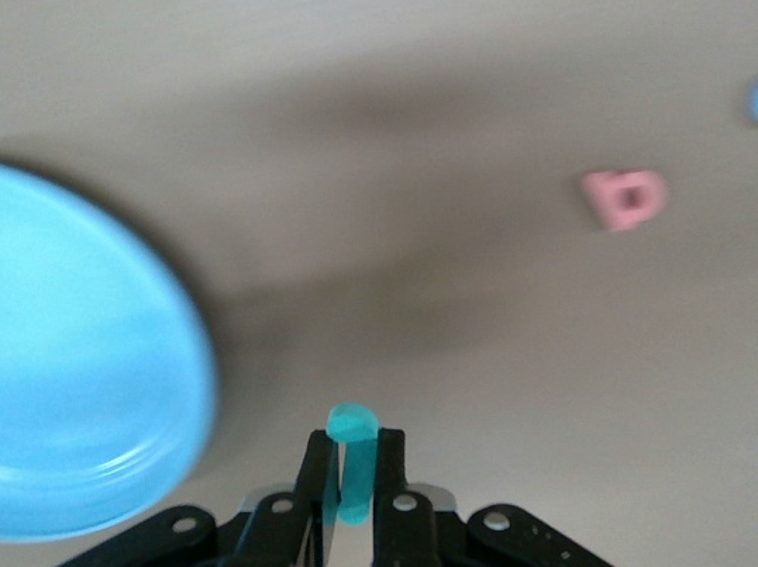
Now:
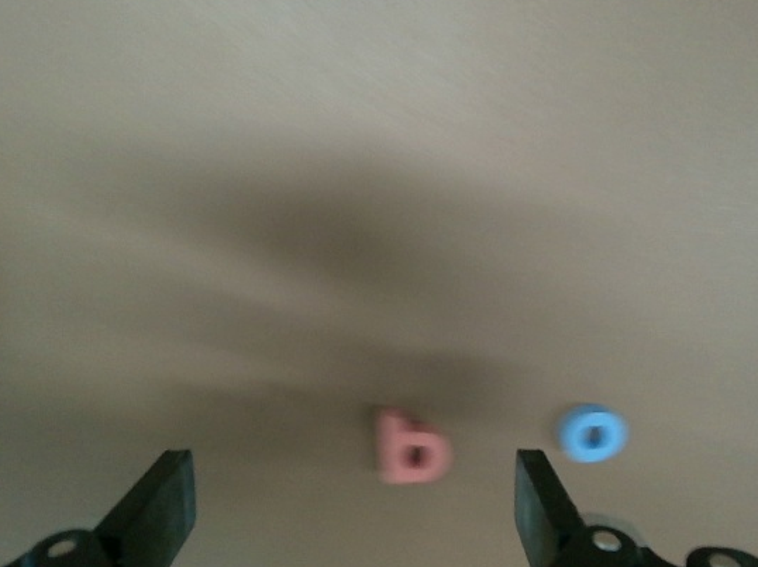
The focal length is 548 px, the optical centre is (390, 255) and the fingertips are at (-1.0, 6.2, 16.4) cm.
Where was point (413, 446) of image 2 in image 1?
[624, 188]
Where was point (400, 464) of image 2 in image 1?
[621, 210]
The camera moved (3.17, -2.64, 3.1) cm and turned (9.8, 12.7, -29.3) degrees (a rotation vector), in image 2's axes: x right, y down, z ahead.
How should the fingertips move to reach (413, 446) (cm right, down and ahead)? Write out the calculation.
Match in image 1: (624, 188)
Lens distortion: small
With the camera's turn undone = (624, 188) rotated by (-9.8, -12.7, 29.3) degrees = (477, 366)
Shift in y = 366 − 446 = -80 px
Pixels from centre = 366 − 255 = 111 px
Depth = (focal length × move down − pixels from centre × move ahead) ÷ shift = (548 × (-2.64) − 111 × 3.1) ÷ (-80) = (-1446.72 − 344.1) ÷ (-80) = -1790.82 ÷ (-80) = 22.4 cm
Right of the camera = (x − centre x) × depth ÷ focal length = (413 − 390) × 22.4 ÷ 548 = 0.9 cm
Down from the camera = (y − centre y) × depth ÷ focal length = (446 − 255) × 22.4 ÷ 548 = 7.8 cm
From the fingertips = (right, down, depth) − fingertips = (0.9, 7.8, 22.4) − (-1.0, 6.2, 16.4) = (1.9, 1.6, 6.0) cm
Is that point where the fingertips would close? no
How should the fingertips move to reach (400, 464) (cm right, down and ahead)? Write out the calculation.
Match in image 1: (621, 210)
Lens distortion: small
With the camera's turn undone = (621, 210) rotated by (-9.8, -12.7, 29.3) degrees = (465, 384)
Shift in y = 384 − 464 = -80 px
Pixels from centre = 384 − 255 = 129 px
Depth = (focal length × move down − pixels from centre × move ahead) ÷ shift = (548 × (-2.64) − 129 × 3.1) ÷ (-80) = (-1446.72 − 399.9) ÷ (-80) = -1846.62 ÷ (-80) = 23.1 cm
Right of the camera = (x − centre x) × depth ÷ focal length = (400 − 390) × 23.1 ÷ 548 = 0.4 cm
Down from the camera = (y − centre y) × depth ÷ focal length = (464 − 255) × 23.1 ÷ 548 = 8.8 cm
From the fingertips = (right, down, depth) − fingertips = (0.4, 8.8, 23.1) − (-1.0, 6.2, 16.4) = (1.4, 2.6, 6.7) cm
Is that point where the fingertips would close? no
